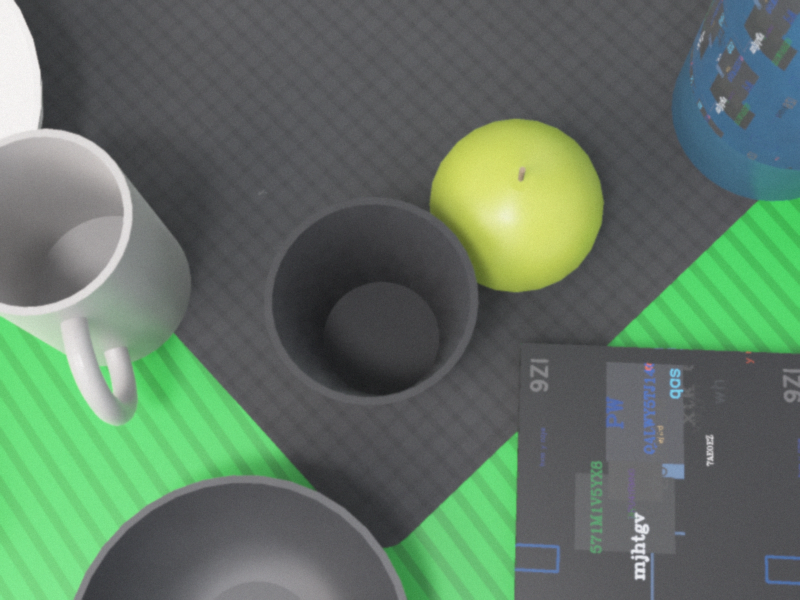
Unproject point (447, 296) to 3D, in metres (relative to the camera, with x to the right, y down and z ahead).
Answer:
(0.020, -0.001, 0.467)

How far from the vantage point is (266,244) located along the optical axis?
514 millimetres

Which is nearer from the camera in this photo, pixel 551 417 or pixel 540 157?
pixel 540 157

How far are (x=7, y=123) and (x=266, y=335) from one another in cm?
15.6

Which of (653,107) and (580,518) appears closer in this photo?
(580,518)

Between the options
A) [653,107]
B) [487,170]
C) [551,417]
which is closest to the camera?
[487,170]

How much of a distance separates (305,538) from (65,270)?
16.5 cm

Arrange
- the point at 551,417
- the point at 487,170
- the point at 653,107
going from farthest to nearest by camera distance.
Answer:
the point at 653,107 > the point at 551,417 > the point at 487,170

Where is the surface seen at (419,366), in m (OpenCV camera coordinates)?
(0.009, 0.029, 0.493)

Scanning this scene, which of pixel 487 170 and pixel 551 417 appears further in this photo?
pixel 551 417

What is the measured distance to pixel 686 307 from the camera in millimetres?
501

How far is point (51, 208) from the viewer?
0.49 metres

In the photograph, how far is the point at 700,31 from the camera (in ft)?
1.54

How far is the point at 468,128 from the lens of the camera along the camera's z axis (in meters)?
0.52

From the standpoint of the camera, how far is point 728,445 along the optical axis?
0.47 metres

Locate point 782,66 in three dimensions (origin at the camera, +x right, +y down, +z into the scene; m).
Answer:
(0.136, -0.083, 0.400)

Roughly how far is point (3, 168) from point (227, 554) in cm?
18.2

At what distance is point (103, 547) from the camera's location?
1.442 feet

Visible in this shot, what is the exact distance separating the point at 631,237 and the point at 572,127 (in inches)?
2.32

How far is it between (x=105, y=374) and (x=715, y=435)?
267mm

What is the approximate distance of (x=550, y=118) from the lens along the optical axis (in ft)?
1.72

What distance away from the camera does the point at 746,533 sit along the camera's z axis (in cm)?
46.3
